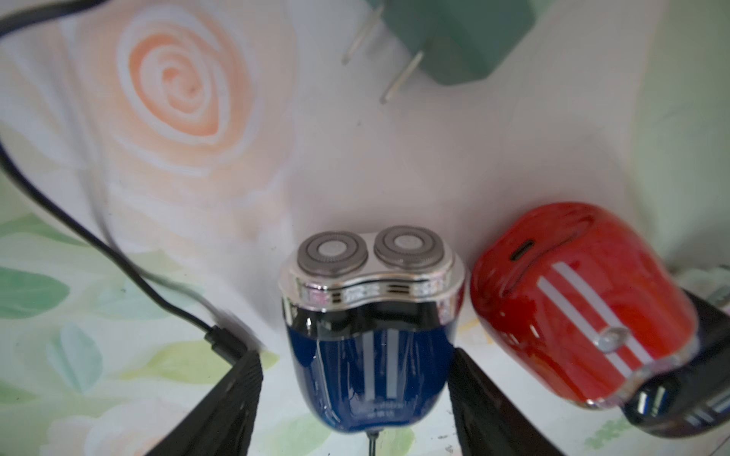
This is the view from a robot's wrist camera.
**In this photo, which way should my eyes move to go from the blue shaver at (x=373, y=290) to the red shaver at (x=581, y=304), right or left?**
right

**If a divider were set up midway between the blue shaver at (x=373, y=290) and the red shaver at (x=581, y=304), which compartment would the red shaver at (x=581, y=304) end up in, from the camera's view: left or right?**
right

